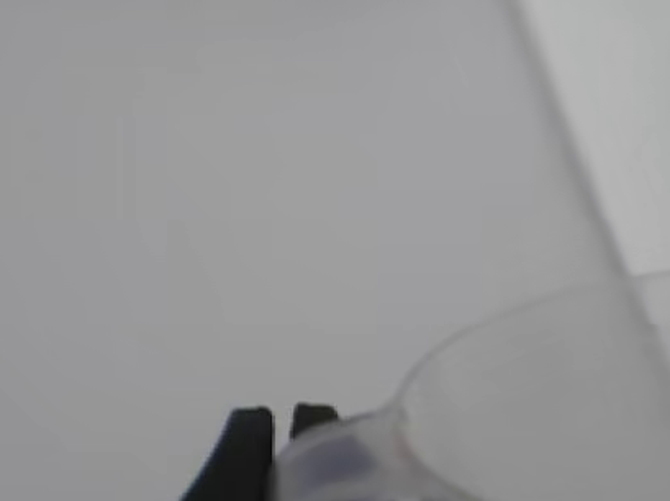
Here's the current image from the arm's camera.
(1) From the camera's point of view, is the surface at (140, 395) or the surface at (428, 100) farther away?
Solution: The surface at (428, 100).
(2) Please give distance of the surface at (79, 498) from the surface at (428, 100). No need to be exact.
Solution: ~14 inches.
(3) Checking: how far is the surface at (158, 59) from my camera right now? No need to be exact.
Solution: ~21 inches.
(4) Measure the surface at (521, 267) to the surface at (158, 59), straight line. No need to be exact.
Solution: ~11 inches.
